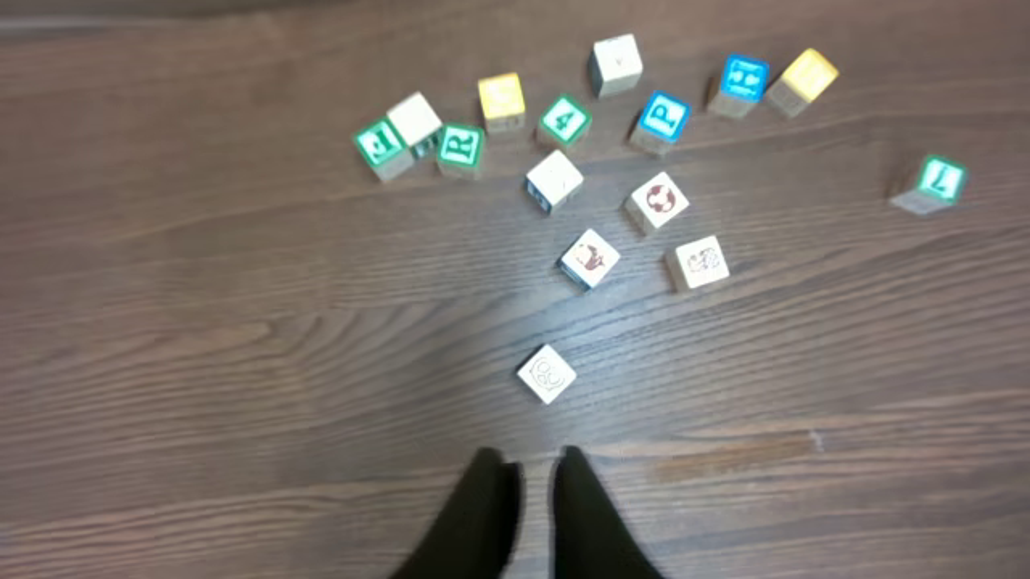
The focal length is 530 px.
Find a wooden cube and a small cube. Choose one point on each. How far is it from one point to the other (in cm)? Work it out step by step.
Wooden cube: at (655, 134), depth ≈ 37.7 cm
Small cube: at (544, 372), depth ≈ 35.8 cm
Gap across the image ≈ 18.7 cm
Depth gap = 37.7 - 35.8 = 1.9 cm
Straight-line distance = √(gap across the image² + depth gap²) = √(18.7² + 1.9²) = 18.8 cm
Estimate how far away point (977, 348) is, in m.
0.390
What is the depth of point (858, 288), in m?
0.395
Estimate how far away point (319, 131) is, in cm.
40.9
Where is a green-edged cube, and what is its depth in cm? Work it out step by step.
Location: (462, 142)
Opposite edges: (457, 175), (465, 126)
Size in pixels = √((465 - 457)² + (175 - 126)²) = 50 px
Actual size ≈ 3.5 cm
Distance from the camera = focal length × actual size / size in pixels = 530 × 3.5 / 50 = 37.1 cm
